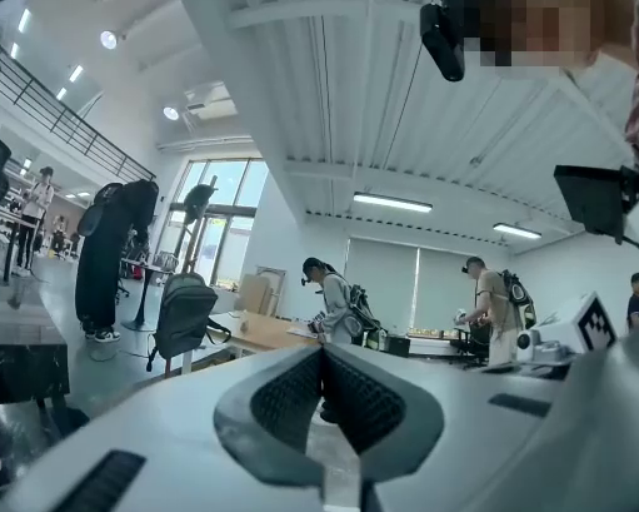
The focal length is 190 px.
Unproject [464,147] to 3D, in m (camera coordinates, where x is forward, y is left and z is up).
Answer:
(1.657, -1.657, 1.227)

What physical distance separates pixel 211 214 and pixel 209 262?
1.382m

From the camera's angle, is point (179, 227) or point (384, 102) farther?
point (179, 227)

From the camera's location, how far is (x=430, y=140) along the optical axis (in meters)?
1.736

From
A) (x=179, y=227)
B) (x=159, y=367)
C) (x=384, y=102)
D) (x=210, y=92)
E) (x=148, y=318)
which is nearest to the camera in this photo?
(x=159, y=367)

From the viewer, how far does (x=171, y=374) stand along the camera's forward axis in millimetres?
1109

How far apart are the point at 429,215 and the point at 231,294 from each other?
178.50 inches

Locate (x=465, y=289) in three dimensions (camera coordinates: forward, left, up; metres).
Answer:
(4.018, -3.635, -0.867)

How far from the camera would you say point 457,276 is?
409.5cm

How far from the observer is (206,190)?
1040 mm

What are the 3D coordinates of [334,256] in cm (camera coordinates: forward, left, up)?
(423.8, -33.6, -0.2)

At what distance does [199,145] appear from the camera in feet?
16.120

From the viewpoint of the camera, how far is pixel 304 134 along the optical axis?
2037 millimetres

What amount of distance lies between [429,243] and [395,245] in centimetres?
83.7

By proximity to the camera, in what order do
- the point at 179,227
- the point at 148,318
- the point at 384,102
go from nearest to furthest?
1. the point at 384,102
2. the point at 148,318
3. the point at 179,227

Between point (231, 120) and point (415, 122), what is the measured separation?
5.348 m

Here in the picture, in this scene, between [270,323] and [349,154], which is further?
[349,154]

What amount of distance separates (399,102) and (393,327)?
414.3 cm

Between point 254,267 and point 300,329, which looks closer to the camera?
point 300,329

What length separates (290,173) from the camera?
254.2 centimetres

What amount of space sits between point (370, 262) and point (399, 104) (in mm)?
3314

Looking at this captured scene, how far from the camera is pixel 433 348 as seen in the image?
376.7 cm

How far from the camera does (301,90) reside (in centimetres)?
144.8
